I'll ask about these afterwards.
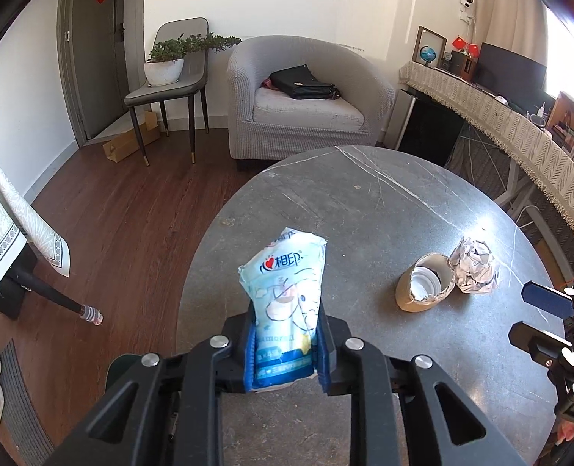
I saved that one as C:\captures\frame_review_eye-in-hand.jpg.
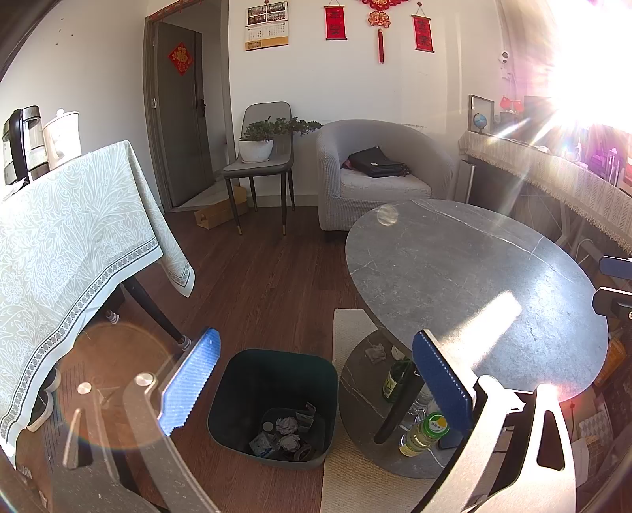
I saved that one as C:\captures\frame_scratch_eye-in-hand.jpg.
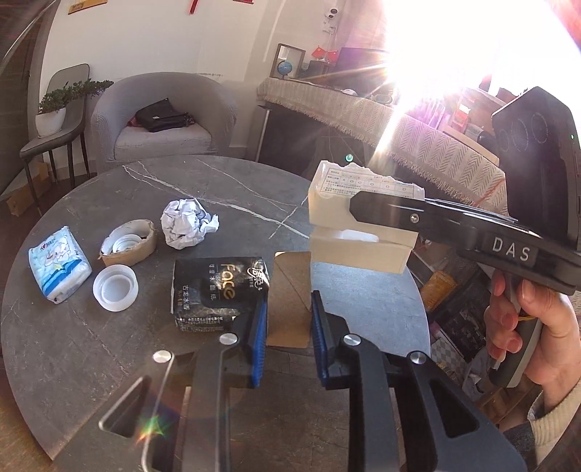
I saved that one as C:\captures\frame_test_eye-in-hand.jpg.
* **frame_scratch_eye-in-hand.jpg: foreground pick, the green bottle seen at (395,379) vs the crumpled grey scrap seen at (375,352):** the green bottle
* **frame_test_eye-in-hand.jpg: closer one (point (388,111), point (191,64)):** point (388,111)
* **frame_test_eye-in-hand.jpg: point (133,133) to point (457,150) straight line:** 134 centimeters
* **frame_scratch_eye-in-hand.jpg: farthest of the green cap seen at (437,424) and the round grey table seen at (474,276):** the green cap
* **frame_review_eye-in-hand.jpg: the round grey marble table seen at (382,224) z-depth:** 20 centimeters
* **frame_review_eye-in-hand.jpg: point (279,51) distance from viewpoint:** 100 centimeters
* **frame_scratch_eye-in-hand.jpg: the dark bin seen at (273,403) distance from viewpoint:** 57 centimeters
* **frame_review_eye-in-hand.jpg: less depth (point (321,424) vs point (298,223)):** point (321,424)
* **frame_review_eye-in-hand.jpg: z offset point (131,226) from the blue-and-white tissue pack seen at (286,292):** 73 centimeters
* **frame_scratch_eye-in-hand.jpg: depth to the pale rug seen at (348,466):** 44 centimeters
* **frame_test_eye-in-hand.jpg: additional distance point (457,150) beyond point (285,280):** 38 centimeters
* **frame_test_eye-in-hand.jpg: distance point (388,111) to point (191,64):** 125 centimeters
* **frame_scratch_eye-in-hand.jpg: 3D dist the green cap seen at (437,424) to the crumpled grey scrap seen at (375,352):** 31 centimeters
